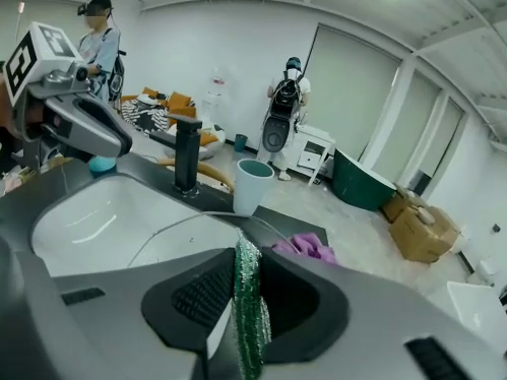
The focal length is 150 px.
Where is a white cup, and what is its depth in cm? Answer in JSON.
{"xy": [255, 177], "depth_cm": 29.2}
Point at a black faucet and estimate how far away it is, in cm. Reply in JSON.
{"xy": [185, 143], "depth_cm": 31.5}
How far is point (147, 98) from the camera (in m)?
2.76
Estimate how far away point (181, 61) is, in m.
2.67
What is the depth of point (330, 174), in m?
2.53
